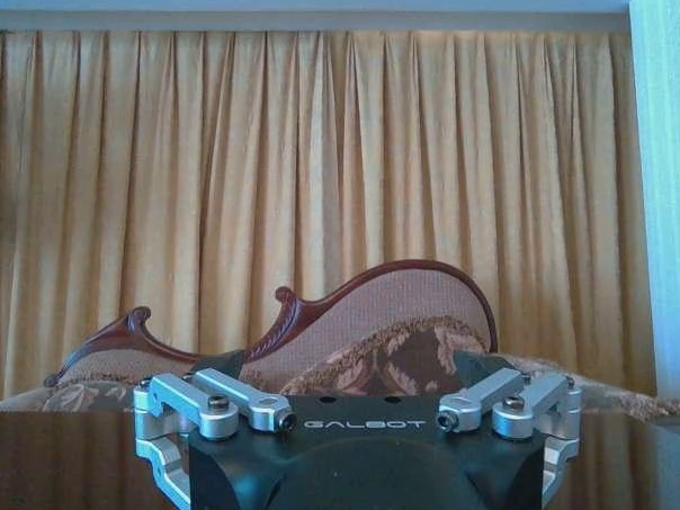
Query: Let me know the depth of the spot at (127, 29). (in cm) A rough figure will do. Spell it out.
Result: Two hundred thirty-one centimetres.
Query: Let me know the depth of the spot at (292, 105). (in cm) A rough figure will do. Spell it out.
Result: Two hundred thirty-two centimetres.
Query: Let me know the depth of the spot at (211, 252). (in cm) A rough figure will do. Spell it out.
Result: Two hundred twenty-five centimetres.
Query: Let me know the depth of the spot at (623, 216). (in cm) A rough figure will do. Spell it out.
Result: Two hundred thirty-three centimetres.
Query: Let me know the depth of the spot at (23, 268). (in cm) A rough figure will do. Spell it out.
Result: Two hundred eighteen centimetres.
